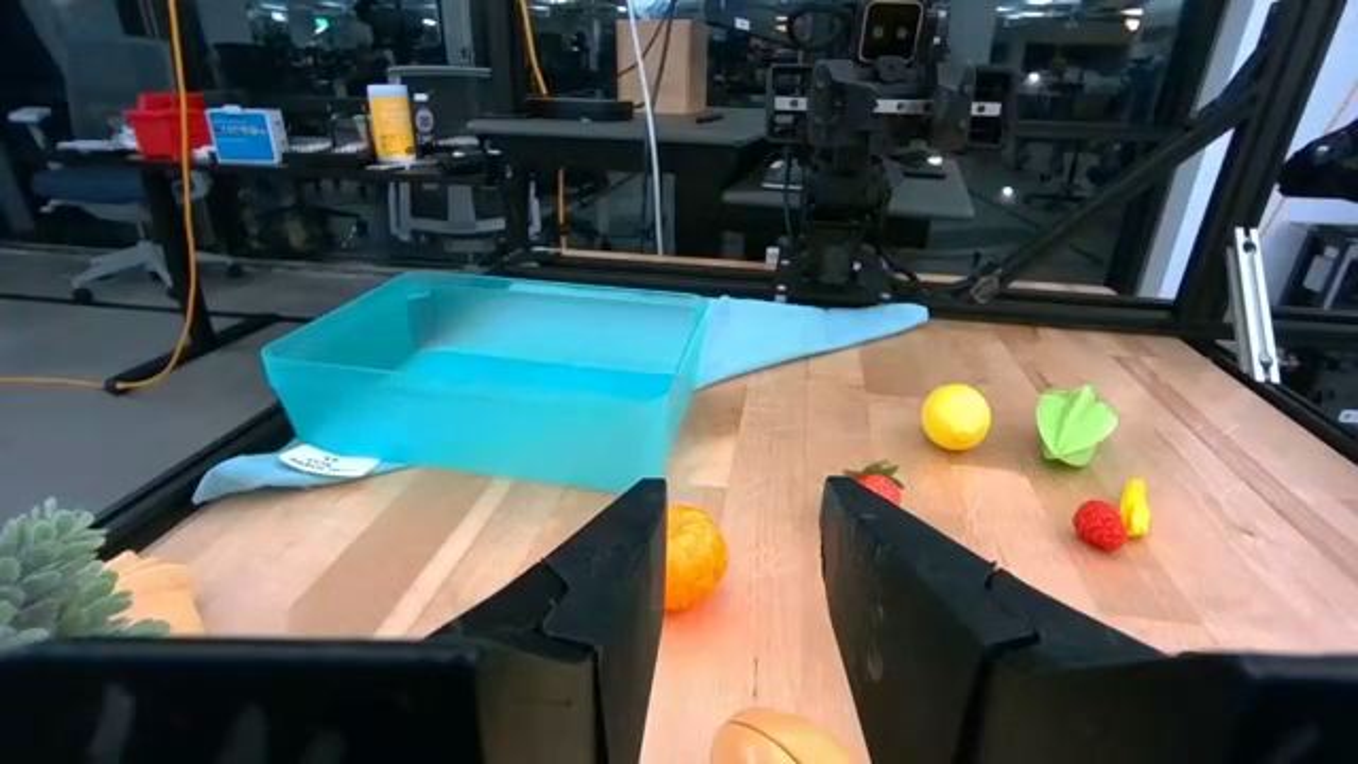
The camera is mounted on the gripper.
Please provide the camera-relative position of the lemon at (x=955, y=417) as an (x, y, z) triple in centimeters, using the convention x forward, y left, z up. (44.4, -17.5, -1.8)
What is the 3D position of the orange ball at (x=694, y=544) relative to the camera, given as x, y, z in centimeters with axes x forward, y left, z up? (30.6, -0.4, -6.9)
